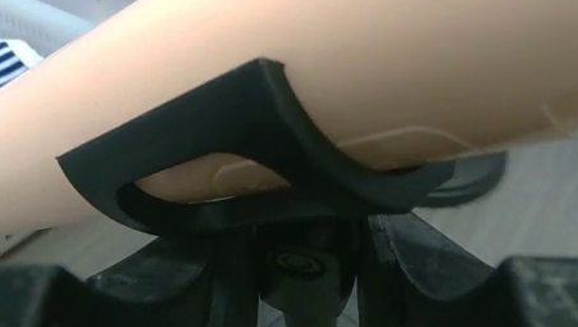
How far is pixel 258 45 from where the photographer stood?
62 mm

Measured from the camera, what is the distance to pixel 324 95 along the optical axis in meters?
0.061

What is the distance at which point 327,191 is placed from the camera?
0.069 m

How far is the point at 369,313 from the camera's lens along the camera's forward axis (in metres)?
0.107

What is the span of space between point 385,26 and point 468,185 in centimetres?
33.0

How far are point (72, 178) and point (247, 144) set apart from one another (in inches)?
1.33

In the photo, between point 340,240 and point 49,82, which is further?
point 340,240

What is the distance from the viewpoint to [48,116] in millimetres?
86

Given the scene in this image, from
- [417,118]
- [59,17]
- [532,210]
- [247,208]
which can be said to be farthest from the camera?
[59,17]

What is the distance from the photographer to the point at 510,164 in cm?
39.3

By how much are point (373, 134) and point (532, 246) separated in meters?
0.313

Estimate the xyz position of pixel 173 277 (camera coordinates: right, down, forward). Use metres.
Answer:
(-0.016, 0.015, 0.078)

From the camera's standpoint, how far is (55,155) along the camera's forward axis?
0.086 meters

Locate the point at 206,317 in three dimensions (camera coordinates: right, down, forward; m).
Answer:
(-0.011, 0.020, 0.077)

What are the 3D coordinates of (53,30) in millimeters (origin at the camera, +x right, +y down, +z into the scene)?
(-171, -98, 404)

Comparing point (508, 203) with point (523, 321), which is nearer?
point (523, 321)

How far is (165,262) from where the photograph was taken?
0.085m

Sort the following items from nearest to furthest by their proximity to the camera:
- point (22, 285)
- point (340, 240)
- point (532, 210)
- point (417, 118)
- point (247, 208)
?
point (22, 285), point (417, 118), point (247, 208), point (340, 240), point (532, 210)

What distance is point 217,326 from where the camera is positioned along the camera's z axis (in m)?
0.083

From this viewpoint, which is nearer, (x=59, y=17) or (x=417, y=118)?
(x=417, y=118)

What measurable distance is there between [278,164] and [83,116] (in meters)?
0.032

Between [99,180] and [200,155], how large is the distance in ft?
0.065

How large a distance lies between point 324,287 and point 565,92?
0.237ft
